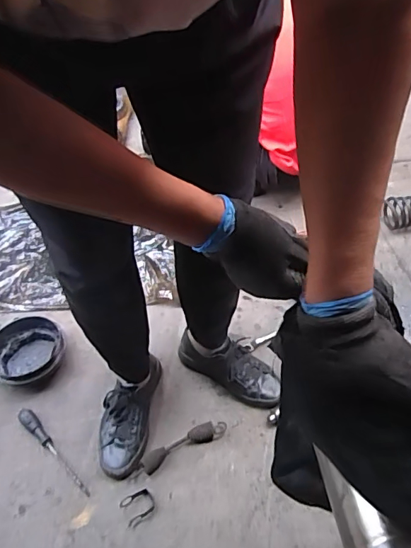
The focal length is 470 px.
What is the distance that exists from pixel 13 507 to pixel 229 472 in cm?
39.9

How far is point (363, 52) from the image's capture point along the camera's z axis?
11.49 inches

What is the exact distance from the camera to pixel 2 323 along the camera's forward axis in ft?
3.917

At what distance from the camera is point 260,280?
42.8 cm

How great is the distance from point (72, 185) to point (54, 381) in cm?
83.7

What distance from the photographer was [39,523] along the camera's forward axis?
2.899ft

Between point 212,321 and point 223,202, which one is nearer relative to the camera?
point 223,202

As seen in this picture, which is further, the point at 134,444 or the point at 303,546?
the point at 134,444

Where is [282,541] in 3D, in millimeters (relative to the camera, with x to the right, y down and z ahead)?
(139, 468, 839)

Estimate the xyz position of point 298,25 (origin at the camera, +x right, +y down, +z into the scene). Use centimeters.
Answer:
(6.7, -17.7, 31.9)

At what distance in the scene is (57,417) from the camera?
1027 mm

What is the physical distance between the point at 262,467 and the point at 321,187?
0.729m

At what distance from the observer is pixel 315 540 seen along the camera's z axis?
0.833m

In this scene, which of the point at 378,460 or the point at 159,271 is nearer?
the point at 378,460

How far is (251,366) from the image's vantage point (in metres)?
1.018

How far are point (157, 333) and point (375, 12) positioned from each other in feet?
3.131

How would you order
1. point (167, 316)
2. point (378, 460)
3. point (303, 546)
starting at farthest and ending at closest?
point (167, 316) > point (303, 546) > point (378, 460)

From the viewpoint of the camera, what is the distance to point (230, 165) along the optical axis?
1.849 ft

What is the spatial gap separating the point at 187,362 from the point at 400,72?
864 millimetres

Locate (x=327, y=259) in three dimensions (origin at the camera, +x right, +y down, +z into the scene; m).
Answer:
(0.094, -0.011, 0.347)

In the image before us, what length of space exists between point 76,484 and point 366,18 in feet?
3.012

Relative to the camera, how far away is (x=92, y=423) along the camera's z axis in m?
0.998

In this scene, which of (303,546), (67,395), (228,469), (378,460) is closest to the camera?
(378,460)
